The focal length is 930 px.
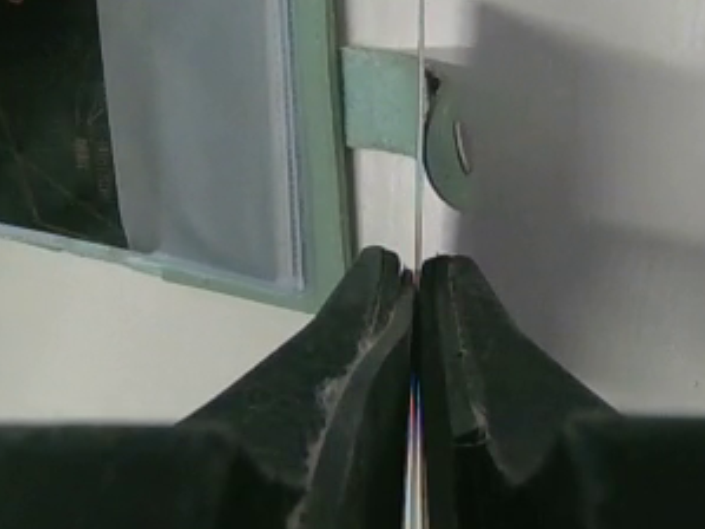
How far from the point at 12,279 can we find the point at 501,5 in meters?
0.18

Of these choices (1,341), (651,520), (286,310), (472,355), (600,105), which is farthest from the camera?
(1,341)

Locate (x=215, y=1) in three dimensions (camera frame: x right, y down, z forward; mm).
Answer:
(-30, -59, 200)

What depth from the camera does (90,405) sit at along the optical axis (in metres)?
0.29

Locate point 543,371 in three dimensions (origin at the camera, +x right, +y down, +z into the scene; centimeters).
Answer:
(1.9, 1.1, 9.0)

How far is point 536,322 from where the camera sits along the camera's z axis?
19.2 centimetres

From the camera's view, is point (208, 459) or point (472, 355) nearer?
point (208, 459)

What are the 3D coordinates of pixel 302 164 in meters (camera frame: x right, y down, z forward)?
(-0.010, -0.022, 0.202)

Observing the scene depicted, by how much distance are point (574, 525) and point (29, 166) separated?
0.24 meters

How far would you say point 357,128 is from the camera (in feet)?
0.64

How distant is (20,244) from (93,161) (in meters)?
0.06

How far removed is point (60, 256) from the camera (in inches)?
10.67

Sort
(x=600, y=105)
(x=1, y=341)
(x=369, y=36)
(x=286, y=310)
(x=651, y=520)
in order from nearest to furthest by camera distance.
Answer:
(x=651, y=520) → (x=600, y=105) → (x=369, y=36) → (x=286, y=310) → (x=1, y=341)

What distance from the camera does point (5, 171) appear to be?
0.25 m

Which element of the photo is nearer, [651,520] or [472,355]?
[651,520]

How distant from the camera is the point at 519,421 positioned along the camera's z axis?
0.08 m

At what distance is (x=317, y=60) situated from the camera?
19.1 centimetres

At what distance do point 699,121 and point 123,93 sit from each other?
0.14m

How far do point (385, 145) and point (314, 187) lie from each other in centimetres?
2.0

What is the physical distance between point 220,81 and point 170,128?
0.02 metres

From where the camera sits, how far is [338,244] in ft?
0.67

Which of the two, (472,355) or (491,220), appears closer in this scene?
(472,355)

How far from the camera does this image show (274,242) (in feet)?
0.70
